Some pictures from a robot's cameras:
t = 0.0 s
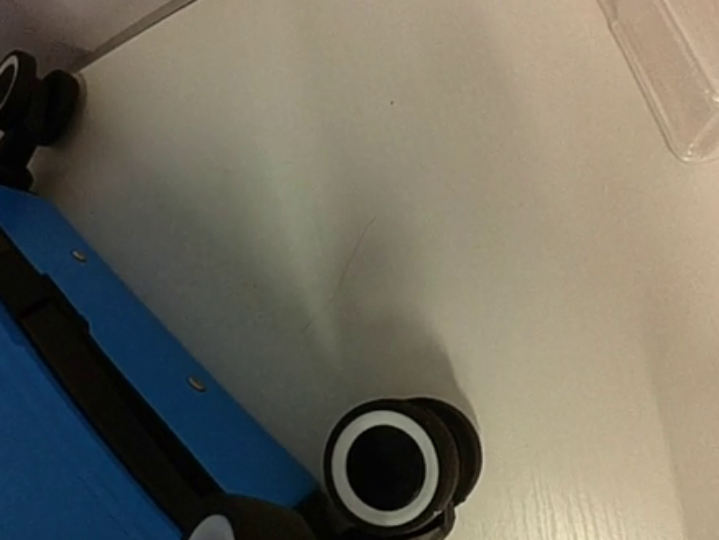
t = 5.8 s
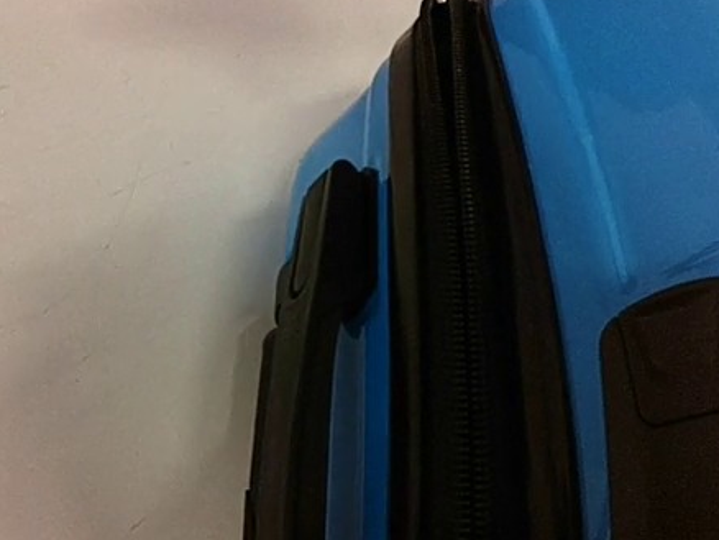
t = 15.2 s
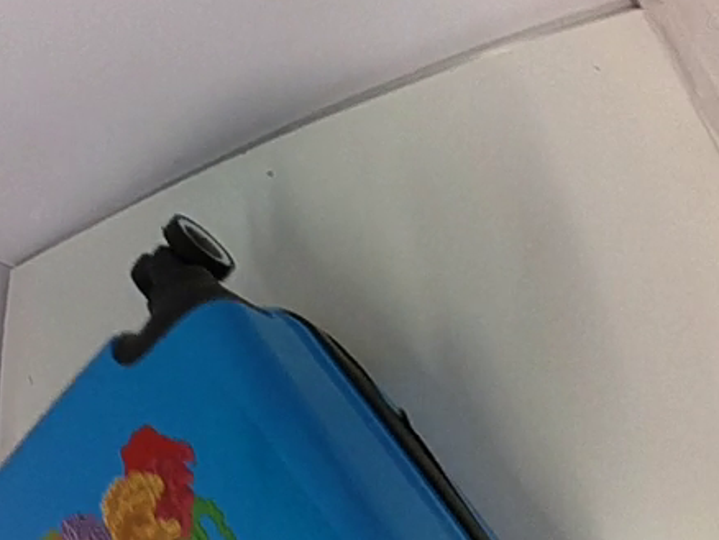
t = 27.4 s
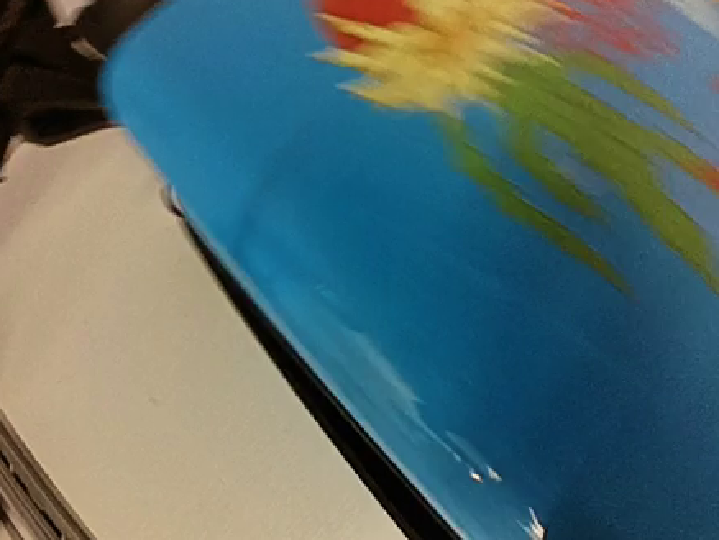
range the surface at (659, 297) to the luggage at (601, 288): 1.4 centimeters
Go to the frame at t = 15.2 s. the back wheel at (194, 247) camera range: 34.6 centimeters
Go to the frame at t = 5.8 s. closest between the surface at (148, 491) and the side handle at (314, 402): the side handle at (314, 402)
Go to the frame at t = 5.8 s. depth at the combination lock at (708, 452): 8.0 centimeters
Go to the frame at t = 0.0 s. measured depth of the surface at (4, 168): 30.8 centimeters
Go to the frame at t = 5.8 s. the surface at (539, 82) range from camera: 13.8 centimeters
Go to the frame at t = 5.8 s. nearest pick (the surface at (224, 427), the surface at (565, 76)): the surface at (565, 76)
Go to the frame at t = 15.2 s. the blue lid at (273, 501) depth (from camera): 22.5 centimeters
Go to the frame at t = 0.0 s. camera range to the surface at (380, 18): 28.3 centimeters
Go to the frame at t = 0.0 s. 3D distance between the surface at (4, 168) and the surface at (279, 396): 23.0 centimeters
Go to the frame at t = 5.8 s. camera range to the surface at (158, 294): 21.5 centimeters
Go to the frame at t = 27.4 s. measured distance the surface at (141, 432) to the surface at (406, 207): 31.5 centimeters
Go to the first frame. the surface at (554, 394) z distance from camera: 23.8 centimeters
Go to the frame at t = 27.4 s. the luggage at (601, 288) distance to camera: 11.8 centimeters
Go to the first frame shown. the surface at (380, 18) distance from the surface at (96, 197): 20.4 centimeters
